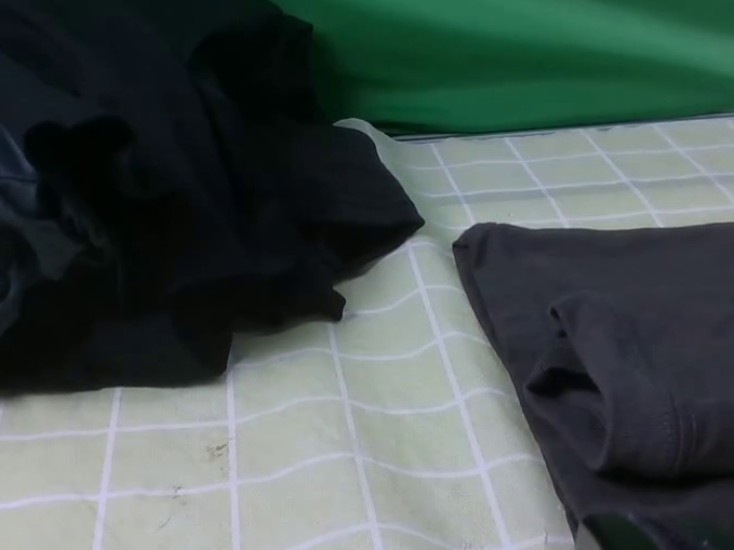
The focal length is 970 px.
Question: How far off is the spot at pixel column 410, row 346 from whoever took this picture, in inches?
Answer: roughly 17.1in

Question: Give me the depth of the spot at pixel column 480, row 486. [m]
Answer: roughly 0.353m

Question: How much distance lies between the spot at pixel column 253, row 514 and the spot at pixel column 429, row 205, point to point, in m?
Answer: roughly 0.261m

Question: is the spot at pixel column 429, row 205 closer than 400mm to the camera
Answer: no

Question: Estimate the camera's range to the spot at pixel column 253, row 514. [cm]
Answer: roughly 33.7cm

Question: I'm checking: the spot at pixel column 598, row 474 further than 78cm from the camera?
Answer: no

